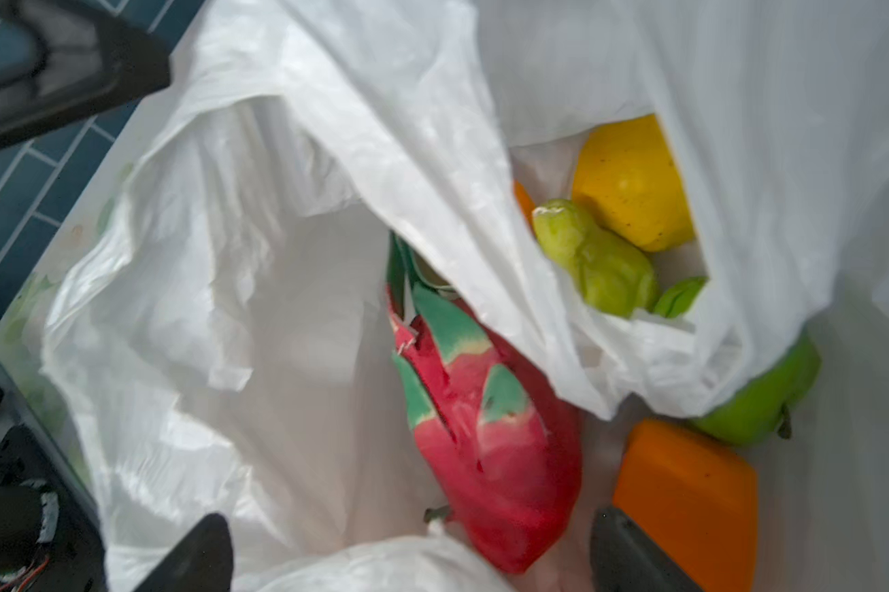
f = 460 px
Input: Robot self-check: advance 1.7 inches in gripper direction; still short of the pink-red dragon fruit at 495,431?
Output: Yes.
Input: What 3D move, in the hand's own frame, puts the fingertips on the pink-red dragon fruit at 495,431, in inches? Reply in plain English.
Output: Measured from the fingertips in the gripper's frame, the pink-red dragon fruit at 495,431 lies 1.7 inches to the right, 2.6 inches down and 3.5 inches forward.
